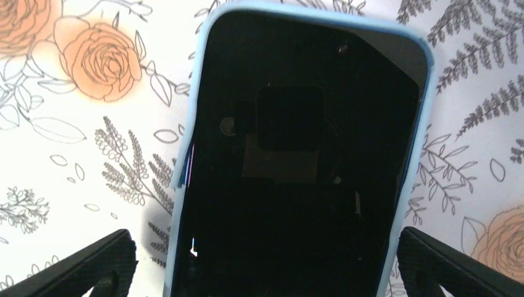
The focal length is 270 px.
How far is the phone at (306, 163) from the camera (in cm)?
10.0
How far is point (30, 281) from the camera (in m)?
0.061
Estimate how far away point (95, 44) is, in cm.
9.4
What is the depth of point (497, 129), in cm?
9.5
